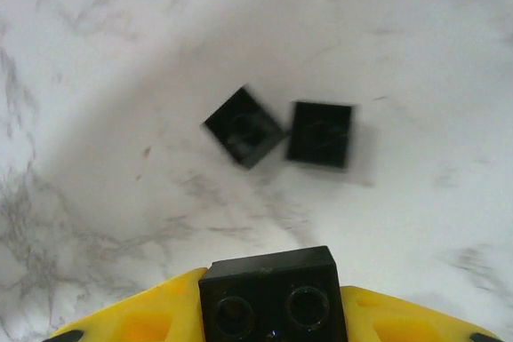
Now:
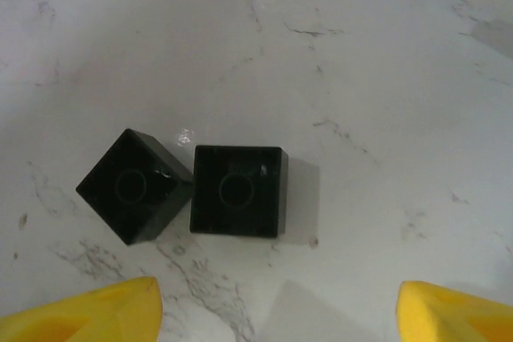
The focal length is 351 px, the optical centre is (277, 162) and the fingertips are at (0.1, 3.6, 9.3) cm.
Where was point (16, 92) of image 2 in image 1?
[150, 58]
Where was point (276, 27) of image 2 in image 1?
[353, 25]
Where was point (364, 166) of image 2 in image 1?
[412, 132]
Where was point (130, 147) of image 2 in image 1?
[244, 99]
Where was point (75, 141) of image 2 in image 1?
[193, 97]
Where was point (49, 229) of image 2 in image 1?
[166, 160]
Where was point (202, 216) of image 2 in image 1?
[293, 149]
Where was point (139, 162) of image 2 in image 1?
[248, 110]
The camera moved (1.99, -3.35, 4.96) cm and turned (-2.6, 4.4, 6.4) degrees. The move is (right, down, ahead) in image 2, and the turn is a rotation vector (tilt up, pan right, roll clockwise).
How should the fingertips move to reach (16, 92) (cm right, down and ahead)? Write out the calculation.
Match in image 1: (150, 58)
Lens distortion: small
Without the rotation = (150, 58) rotated by (2.6, -4.4, -6.4) degrees = (104, 54)
Disparity in x = 104 − 16 = 88 px
Pixels from centre = 104 − 277 = -173 px
Depth = (focal length × move right − pixels from centre × move ahead) / disparity = (351 × 1.99 − (-173) × 4.96) / 88 = (698.49 − (-858.08)) / 88 = 1556.57 / 88 = 17.7 cm
Right of the camera ≈ -13.3 cm
Down from the camera ≈ -3.6 cm
From the fingertips = (right, down, depth) − fingertips = (-13.3, -3.6, 17.7) − (0.1, 3.6, 9.3) = (-13.4, -7.2, 8.4) cm
Would closing now pinch that exact spot? no
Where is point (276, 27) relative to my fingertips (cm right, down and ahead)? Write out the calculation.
Match in image 1: (353, 25)
Lens distortion: small
Without the rotation = (353, 25) rotated by (2.6, -4.4, -6.4) degrees = (310, 2)
Disparity in x = 310 − 276 = 34 px
Pixels from centre = 310 − 277 = 33 px
Depth = (focal length × move right − pixels from centre × move ahead) / disparity = (351 × 1.99 − 33 × 4.96) / 34 = (698.49 − 163.68) / 34 = 534.81 / 34 = 15.7 cm
Right of the camera = (x − centre x) × depth / focal length = (276 − 277) × 15.7 / 351 = 0.0 cm
Down from the camera = (y − centre y) × depth / focal length = (27 − 162) × 15.7 / 351 = -6.0 cm
From the fingertips = (right, down, depth) − fingertips = (0.0, -6.0, 15.7) − (0.1, 3.6, 9.3) = (-0.1, -9.6, 6.4) cm
Would closing now pinch that exact spot? no
